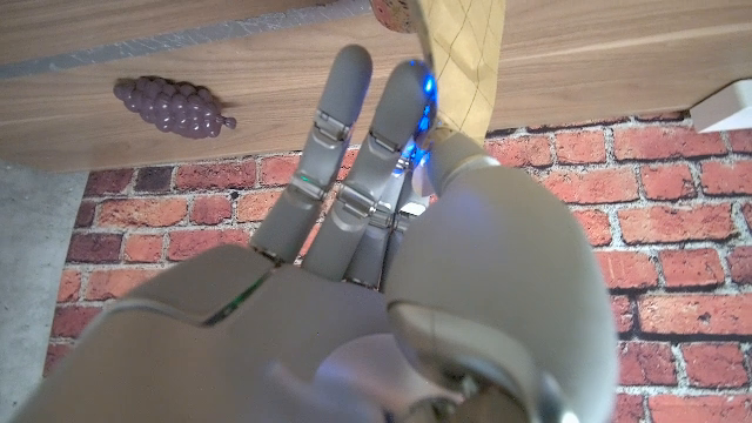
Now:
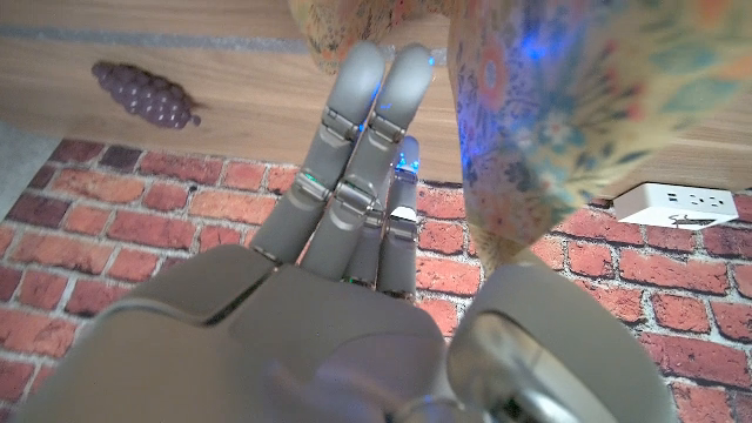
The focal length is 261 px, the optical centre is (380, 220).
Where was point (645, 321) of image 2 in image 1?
[738, 235]
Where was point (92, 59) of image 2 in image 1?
[111, 80]
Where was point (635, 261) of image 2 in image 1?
[719, 173]
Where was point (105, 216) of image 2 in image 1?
[159, 241]
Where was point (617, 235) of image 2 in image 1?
[695, 148]
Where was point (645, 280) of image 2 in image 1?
[733, 191]
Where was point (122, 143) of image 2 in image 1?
[151, 164]
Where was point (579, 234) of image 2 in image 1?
[653, 156]
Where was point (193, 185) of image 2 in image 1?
[233, 191]
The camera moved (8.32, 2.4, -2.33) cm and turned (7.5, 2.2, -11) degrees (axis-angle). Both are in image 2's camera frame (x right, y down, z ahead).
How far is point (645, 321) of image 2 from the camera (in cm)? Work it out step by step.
Match in image 1: (738, 235)
Lens distortion: small, but non-square pixels can throw off triangulation
Depth: about 46.1 cm
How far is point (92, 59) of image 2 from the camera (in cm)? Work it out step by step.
Match in image 1: (111, 80)
Lens distortion: small, but non-square pixels can throw off triangulation
Depth: about 37.7 cm
